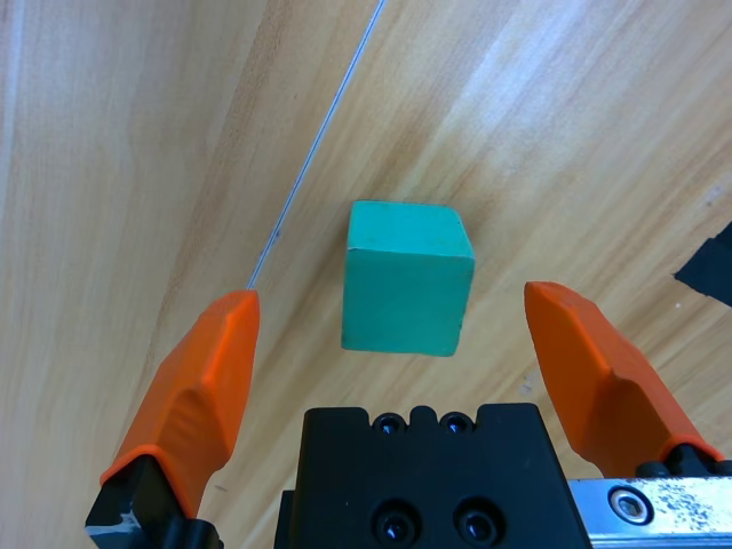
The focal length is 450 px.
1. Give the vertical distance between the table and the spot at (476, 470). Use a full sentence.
Relative to the table, the height of the spot at (476, 470) is 0.120 meters.
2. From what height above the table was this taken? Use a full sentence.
The camera is 0.163 meters above the table.
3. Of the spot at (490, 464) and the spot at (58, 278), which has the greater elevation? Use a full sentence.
The one that's higher is the spot at (490, 464).
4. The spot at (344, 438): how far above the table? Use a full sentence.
Measured up from the table, the spot at (344, 438) is at 0.113 meters.
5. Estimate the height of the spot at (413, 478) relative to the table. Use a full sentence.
Relative to the table, the height of the spot at (413, 478) is 0.121 meters.
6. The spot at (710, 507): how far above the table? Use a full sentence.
Measured up from the table, the spot at (710, 507) is at 0.122 meters.
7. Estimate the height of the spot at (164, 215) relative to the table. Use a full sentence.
Measured up from the table, the spot at (164, 215) is at 0.000 meters.
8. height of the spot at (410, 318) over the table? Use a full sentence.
Relative to the table, the height of the spot at (410, 318) is 0.041 meters.
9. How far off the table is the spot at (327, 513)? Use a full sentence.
The spot at (327, 513) is 0.126 meters above the table.
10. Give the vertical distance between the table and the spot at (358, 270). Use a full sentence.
The spot at (358, 270) is 0.041 meters above the table.
